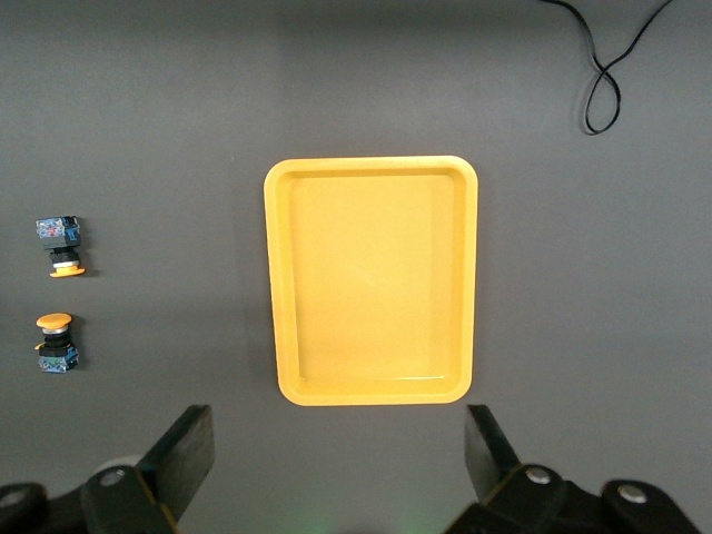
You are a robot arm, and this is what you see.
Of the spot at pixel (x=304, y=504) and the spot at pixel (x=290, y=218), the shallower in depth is the spot at pixel (x=290, y=218).
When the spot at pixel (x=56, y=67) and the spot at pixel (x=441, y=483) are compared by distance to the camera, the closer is the spot at pixel (x=56, y=67).
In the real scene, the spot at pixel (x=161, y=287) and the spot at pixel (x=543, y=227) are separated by 53 centimeters, point to point.
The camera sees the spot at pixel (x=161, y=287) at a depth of 60 centimeters.
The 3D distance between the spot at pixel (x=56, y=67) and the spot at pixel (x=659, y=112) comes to 76 centimeters.
